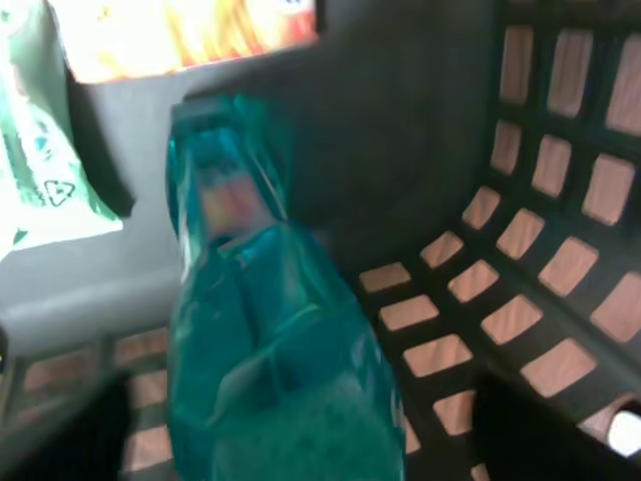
How far vertically does the pale green packet at column 15, row 88 sit from the gripper's forward line, in the gripper's own frame (mm)? 57 mm up
Estimate how much forward motion is left before the fingertips come level with the pale green packet at column 15, row 88. (in mm) around 60 mm
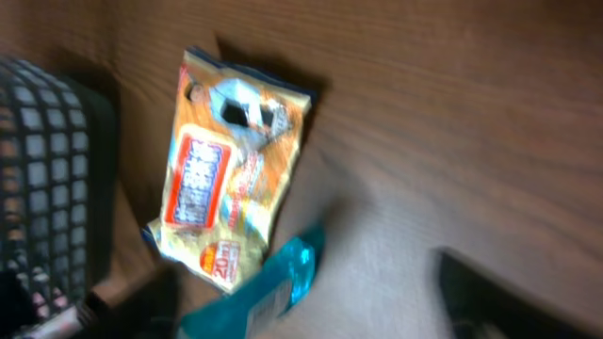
How far vertically does the yellow packet at column 241, row 109 sit from the gripper's forward line, in the gripper's own frame (mm)? 12 mm up
Estimate how much forward motion is left before the fingertips come level with the yellow packet at column 241, row 109. (in mm) around 170 mm
